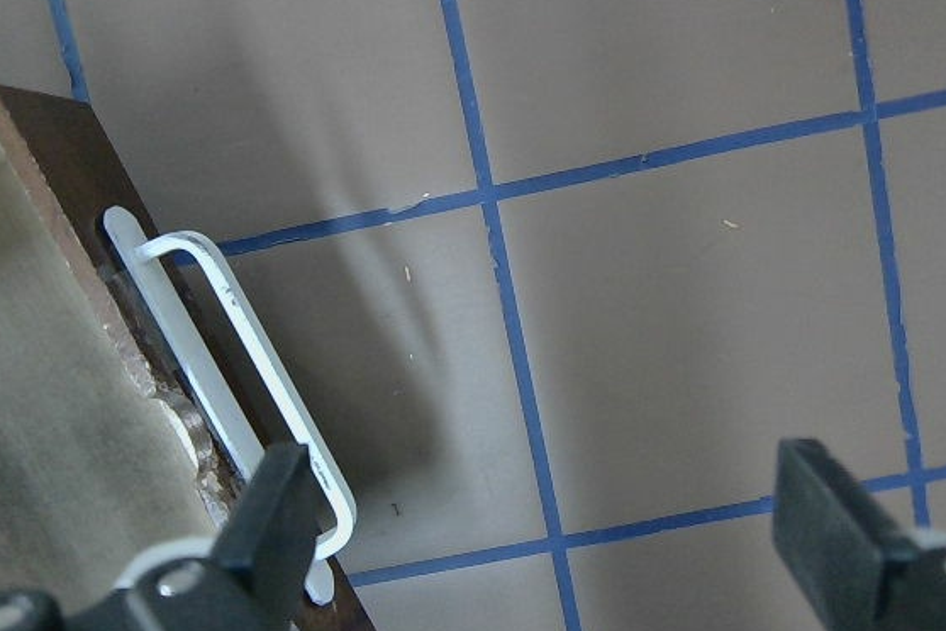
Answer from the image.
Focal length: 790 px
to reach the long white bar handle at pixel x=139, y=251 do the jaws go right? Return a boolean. false
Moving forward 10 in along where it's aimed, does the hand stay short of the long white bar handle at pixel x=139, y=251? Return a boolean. false
